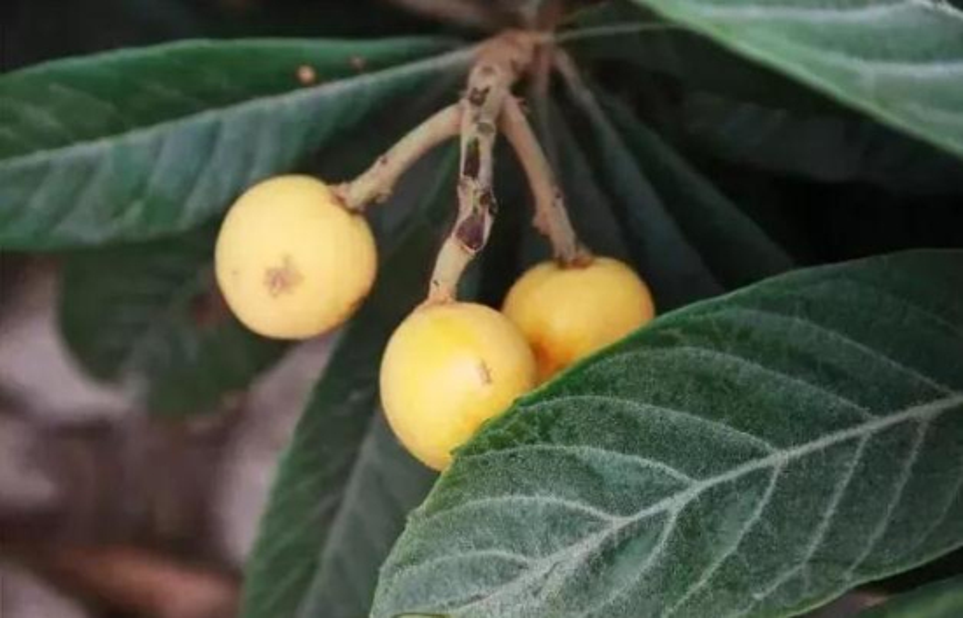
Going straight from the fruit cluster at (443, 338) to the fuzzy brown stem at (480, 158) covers four centimetres.
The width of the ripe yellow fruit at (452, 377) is three centimetres.
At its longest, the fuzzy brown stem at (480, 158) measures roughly six centimetres.
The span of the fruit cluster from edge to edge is nine centimetres.
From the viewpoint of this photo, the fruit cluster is fifty-five centimetres away.
